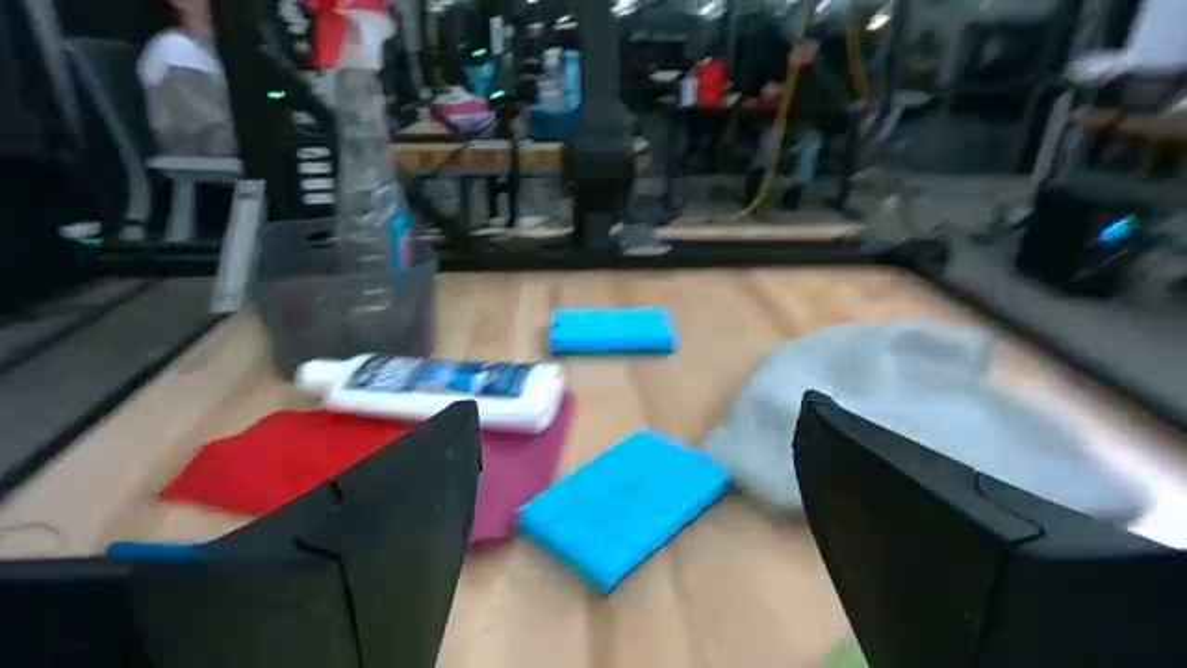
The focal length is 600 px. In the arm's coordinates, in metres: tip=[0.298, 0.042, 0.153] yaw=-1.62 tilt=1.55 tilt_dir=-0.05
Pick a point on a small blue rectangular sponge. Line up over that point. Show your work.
Small blue rectangular sponge: at (616, 509)
Spot straight below the gripper: below the image
Error right in the image ≈ 0.001 m
Error up in the image ≈ 0.161 m
Image right, in the arm's axes = (cos(yaw), sin(yaw)) = (cos(-1.62), sin(-1.62)) = (-0.049, -0.999)
Image up, in the arm's axes = (-sin(yaw), cos(yaw)) = (0.999, -0.049)
Move = error right × image right + error up × image up = 0.001 × (-0.049, -0.999) + 0.161 × (0.999, -0.049) = (0.161, -0.009) m
New position = tip + move = (0.298, 0.042) + (0.161, -0.009) = (0.459, 0.033) m
Distance to move = √(0.161² + (-0.009)²) = 0.161 m
Lined up already (within 0.02 m)? 0.161 ≥ 0.02, so no
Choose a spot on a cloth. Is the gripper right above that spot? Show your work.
Cloth: at (900, 372)
Spot straight below the gripper: below the image
Error right in the image ≈ 0.216 m
Error up in the image ≈ 0.303 m
Image right, in the arm's axes = (cos(yaw), sin(yaw)) = (cos(-1.62), sin(-1.62)) = (-0.049, -0.999)
Image up, in the arm's axes = (-sin(yaw), cos(yaw)) = (0.999, -0.049)
Move = error right × image right + error up × image up = 0.216 × (-0.049, -0.999) + 0.303 × (0.999, -0.049) = (0.292, -0.231) m
New position = tip + move = (0.298, 0.042) + (0.292, -0.231) = (0.590, -0.189) m
Distance to move = √(0.292² + (-0.231)²) = 0.372 m
Lined up (within 0.02 m)? 0.372 ≥ 0.02, so no
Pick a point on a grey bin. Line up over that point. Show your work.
Grey bin: at (316, 323)
Spot straight below the gripper: below the image
Error right in the image ≈ -0.225 m
Error up in the image ≈ 0.343 m
Image right, in the arm's axes = (cos(yaw), sin(yaw)) = (cos(-1.62), sin(-1.62)) = (-0.049, -0.999)
Image up, in the arm's axes = (-sin(yaw), cos(yaw)) = (0.999, -0.049)
Move = error right × image right + error up × image up = -0.225 × (-0.049, -0.999) + 0.343 × (0.999, -0.049) = (0.354, 0.208) m
New position = tip + move = (0.298, 0.042) + (0.354, 0.208) = (0.652, 0.250) m
Distance to move = √(0.354² + 0.208²) = 0.411 m
Lined up already (within 0.02 m)? 0.411 ≥ 0.02, so no
